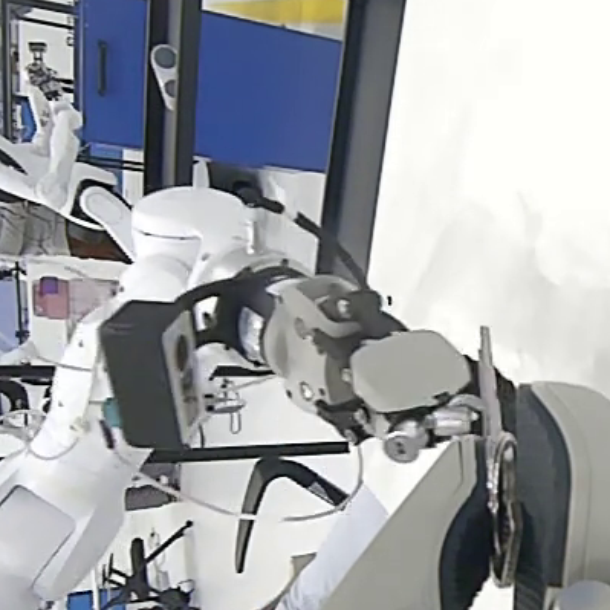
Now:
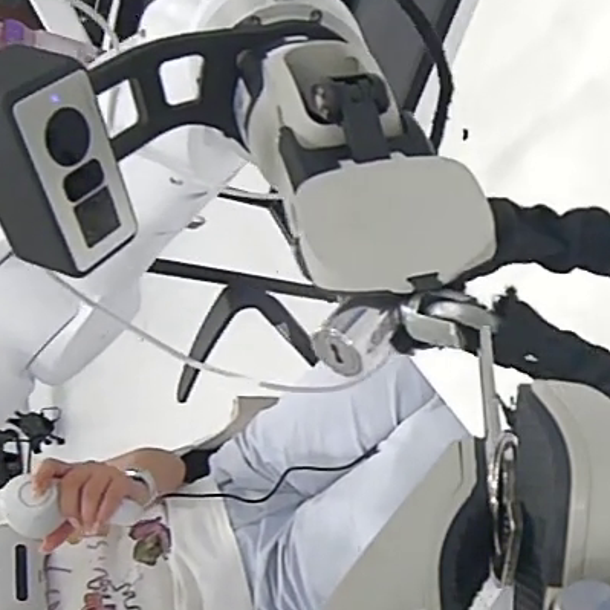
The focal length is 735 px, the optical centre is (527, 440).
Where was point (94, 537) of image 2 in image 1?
out of view
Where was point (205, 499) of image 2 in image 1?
out of view
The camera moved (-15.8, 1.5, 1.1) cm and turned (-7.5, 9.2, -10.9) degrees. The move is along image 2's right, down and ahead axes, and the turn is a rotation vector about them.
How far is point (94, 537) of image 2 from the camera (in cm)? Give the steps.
In image 1: out of view, so can't triangulate
Estimated depth ≈ 92.8 cm
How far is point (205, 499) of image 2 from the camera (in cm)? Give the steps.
In image 1: out of view, so can't triangulate
Estimated depth ≈ 98.4 cm
